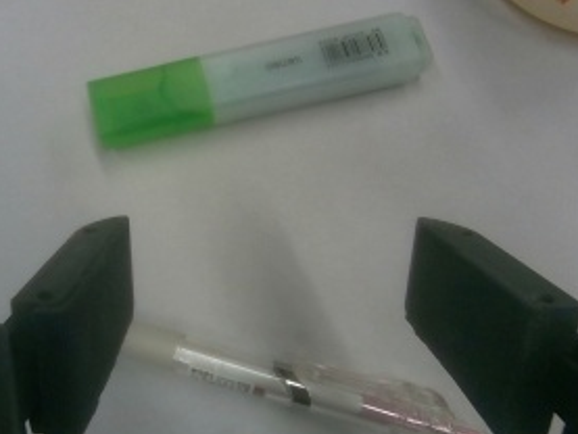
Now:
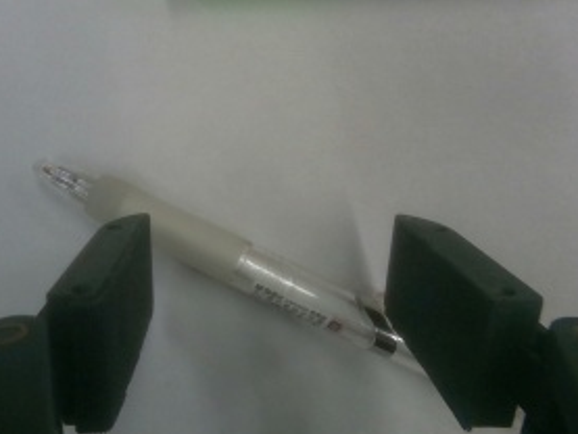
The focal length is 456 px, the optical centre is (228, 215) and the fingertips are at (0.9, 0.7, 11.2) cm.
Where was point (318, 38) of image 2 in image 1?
[217, 169]
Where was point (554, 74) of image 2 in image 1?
[403, 158]
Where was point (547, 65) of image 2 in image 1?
[396, 153]
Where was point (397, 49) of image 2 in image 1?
[278, 164]
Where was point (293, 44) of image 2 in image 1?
[199, 177]
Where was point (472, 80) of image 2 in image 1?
[340, 175]
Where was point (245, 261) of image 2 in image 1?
[181, 349]
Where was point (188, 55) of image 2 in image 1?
[122, 200]
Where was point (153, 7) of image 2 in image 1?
[90, 171]
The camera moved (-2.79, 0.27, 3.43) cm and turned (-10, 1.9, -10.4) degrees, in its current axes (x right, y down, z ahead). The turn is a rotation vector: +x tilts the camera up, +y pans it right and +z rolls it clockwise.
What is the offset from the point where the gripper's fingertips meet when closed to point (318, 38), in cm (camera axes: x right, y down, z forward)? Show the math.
Match in image 1: (217, 169)
Lens distortion: small
With the camera's turn undone = (217, 169) rotated by (10, -1.9, 10.4) degrees = (217, 84)
Disparity in x = 217 - 318 = -101 px
Pixels from centre = 217 - 228 = -11 px
Depth = (focal length · move right - pixels from centre · move ahead) / disparity = (456 · (-2.79) - (-11) · 3.43) / (-101) = (-1272.24 - (-37.73)) / (-101) = -1234.51 / (-101) = 12.2 cm
Right of the camera = (x - centre x) · depth / focal length = (318 - 228) · 12.2 / 456 = 2.4 cm
Down from the camera = (y - centre y) · depth / focal length = (38 - 215) · 12.2 / 456 = -4.7 cm
Offset = (right, down, depth) - fingertips = (2.4, -4.7, 12.2) - (0.9, 0.7, 11.2) = (1.5, -5.4, 1.0) cm
Between the fingers? no
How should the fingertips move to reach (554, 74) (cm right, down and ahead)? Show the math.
Match in image 1: (403, 158)
Lens distortion: small
With the camera's turn undone = (403, 158) rotated by (10, -1.9, 10.4) degrees = (406, 109)
Disparity in x = 406 - 554 = -148 px
Pixels from centre = 406 - 228 = 178 px
Depth = (focal length · move right - pixels from centre · move ahead) / disparity = (456 · (-2.79) - 178 · 3.43) / (-148) = (-1272.24 - 610.54) / (-148) = -1882.78 / (-148) = 12.7 cm
Right of the camera = (x - centre x) · depth / focal length = (554 - 228) · 12.7 / 456 = 9.1 cm
Down from the camera = (y - centre y) · depth / focal length = (74 - 215) · 12.7 / 456 = -3.9 cm
Offset = (right, down, depth) - fingertips = (9.1, -3.9, 12.7) - (0.9, 0.7, 11.2) = (8.2, -4.6, 1.5) cm
Between the fingers? no
